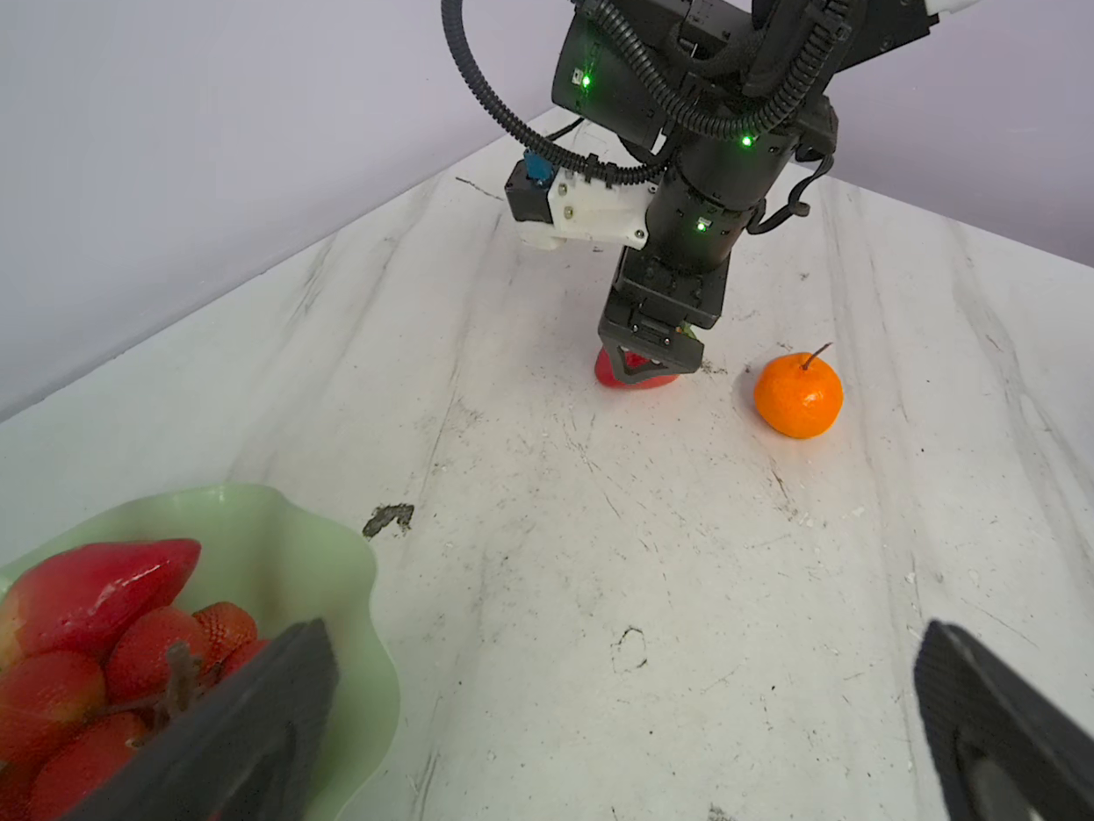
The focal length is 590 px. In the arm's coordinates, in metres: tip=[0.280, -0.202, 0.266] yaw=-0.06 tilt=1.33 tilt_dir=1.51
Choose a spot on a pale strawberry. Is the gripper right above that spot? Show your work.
Pale strawberry: at (32, 707)
Spot straight below the gripper: below the image
Offset right in the image ≈ -0.224 m
Offset up in the image ≈ 0.047 m
Image right, in the arm's axes = (cos(yaw), sin(yaw)) = (cos(-0.06), sin(-0.06)) = (0.998, -0.060)
Image up, in the arm's axes = (-sin(yaw), cos(yaw)) = (0.060, 0.998)
Move = offset right × image right + offset up × image up = -0.224 × (0.998, -0.060) + 0.047 × (0.060, 0.998) = (-0.221, 0.060) m
Target = tip + move = (0.280, -0.202) + (-0.221, 0.060) = (0.059, -0.142) m
Distance to move = √((-0.221)² + 0.060²) = 0.229 m
Lined up (within 0.02 m)? 0.229 ≥ 0.02, so no
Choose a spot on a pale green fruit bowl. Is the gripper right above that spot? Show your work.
Pale green fruit bowl: at (284, 560)
Spot straight below the gripper: below the image
Offset right in the image ≈ -0.175 m
Offset up in the image ≈ 0.125 m
Image right, in the arm's axes = (cos(yaw), sin(yaw)) = (cos(-0.06), sin(-0.06)) = (0.998, -0.060)
Image up, in the arm's axes = (-sin(yaw), cos(yaw)) = (0.060, 0.998)
Move = offset right × image right + offset up × image up = -0.175 × (0.998, -0.060) + 0.125 × (0.060, 0.998) = (-0.167, 0.135) m
Target = tip + move = (0.280, -0.202) + (-0.167, 0.135) = (0.113, -0.067) m
Distance to move = √((-0.167)² + 0.135²) = 0.215 m
Lined up (within 0.02 m)? 0.215 ≥ 0.02, so no
